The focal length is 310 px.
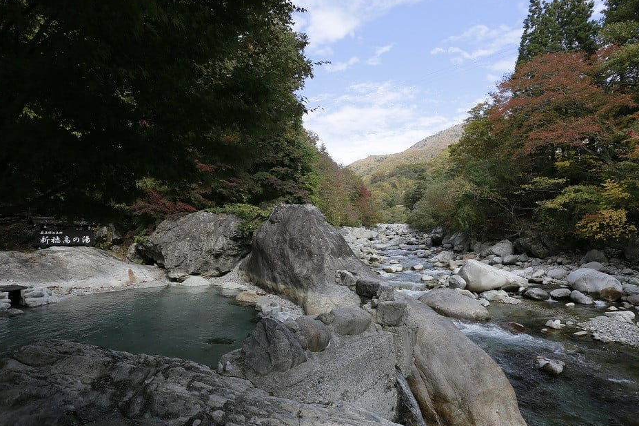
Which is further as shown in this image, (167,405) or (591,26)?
(591,26)

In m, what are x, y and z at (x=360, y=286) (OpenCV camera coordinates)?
(0.85, 1.51, 6.30)

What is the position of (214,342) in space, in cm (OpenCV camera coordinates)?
(-211, 260, 621)

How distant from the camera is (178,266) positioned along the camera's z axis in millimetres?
11758

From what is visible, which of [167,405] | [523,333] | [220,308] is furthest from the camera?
[220,308]

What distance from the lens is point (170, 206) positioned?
43.5 ft

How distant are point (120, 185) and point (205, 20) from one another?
1494mm

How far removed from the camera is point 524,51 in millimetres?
19860

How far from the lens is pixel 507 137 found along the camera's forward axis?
16.0 m

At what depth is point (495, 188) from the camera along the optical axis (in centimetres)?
1599

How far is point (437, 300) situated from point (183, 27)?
8245 mm

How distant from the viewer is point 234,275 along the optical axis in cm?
1162

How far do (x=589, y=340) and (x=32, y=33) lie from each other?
9.87 m

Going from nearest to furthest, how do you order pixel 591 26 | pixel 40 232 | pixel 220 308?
1. pixel 220 308
2. pixel 40 232
3. pixel 591 26

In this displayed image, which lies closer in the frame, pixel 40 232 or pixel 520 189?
pixel 40 232

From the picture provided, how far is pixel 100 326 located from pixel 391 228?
36.3 meters

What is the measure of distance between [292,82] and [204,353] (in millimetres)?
6547

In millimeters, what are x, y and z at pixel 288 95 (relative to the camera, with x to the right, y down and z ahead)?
(-313, -1185, 3096)

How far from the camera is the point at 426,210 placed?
27.4m

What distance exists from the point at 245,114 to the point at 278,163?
12142mm

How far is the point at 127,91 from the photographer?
2.46m

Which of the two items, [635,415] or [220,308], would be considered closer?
[635,415]

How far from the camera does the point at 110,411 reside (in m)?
2.36
